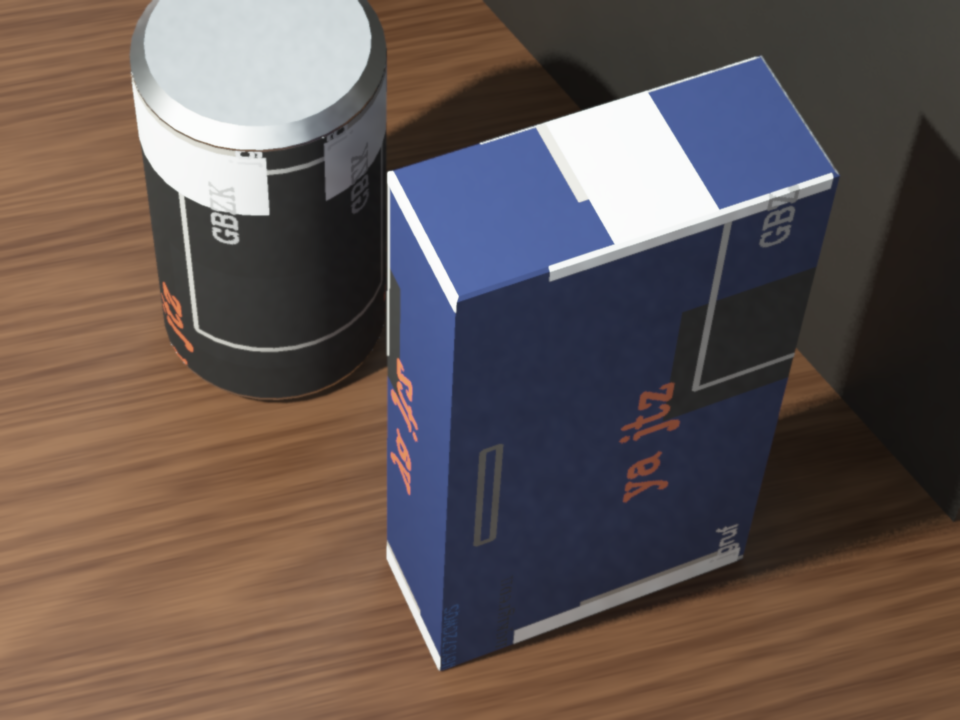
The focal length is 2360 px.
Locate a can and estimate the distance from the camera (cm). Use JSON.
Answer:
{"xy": [266, 186], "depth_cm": 60.2}

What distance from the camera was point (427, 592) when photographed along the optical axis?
0.622 metres

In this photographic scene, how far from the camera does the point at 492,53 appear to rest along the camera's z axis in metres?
0.768

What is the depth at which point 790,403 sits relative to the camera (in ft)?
2.279

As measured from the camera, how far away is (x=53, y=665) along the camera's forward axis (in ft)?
2.094

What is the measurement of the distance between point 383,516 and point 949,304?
16.9 centimetres

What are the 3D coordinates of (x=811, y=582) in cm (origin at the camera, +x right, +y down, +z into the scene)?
(9.3, 6.2, 66.1)

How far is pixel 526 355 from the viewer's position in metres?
0.528

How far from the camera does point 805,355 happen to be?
27.68 inches

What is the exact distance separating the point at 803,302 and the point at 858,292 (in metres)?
0.102

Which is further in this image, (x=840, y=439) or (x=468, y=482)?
(x=840, y=439)

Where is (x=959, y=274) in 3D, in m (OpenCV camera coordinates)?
(0.124, -0.022, 0.610)

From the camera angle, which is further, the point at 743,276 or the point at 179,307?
the point at 179,307

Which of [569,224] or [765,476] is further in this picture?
[765,476]

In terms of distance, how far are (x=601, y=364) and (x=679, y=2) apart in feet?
0.536

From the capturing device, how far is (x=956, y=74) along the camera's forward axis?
57.0 centimetres

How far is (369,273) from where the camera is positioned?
2.170ft

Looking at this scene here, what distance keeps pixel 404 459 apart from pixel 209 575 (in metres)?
0.088
